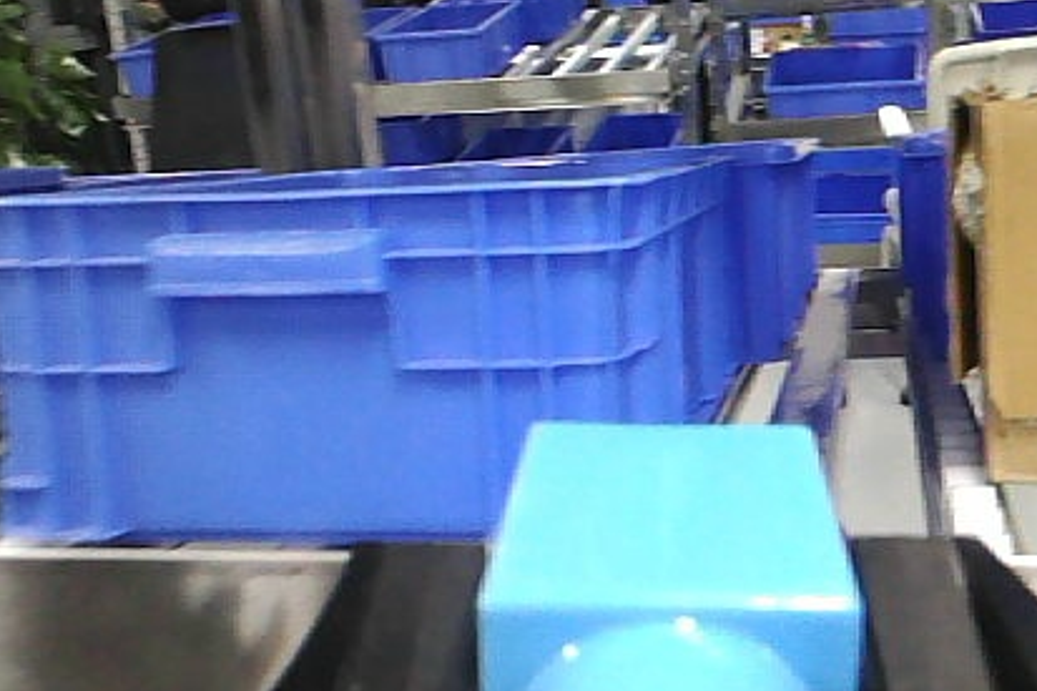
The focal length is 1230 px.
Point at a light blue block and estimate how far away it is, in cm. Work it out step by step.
Location: (671, 609)
Edge pixels: (483, 680), (857, 680)
Apparent size = 857 - 483 = 374 px
Real size ~ 2.8 cm
Distance = focal length * real size / apparent size = 1230 * 2.8 / 374 = 9.2 cm
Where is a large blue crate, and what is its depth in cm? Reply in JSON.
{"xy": [264, 358], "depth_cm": 55.4}
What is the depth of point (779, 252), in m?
0.842
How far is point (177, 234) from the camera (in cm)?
55.0
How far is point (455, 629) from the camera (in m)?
0.097
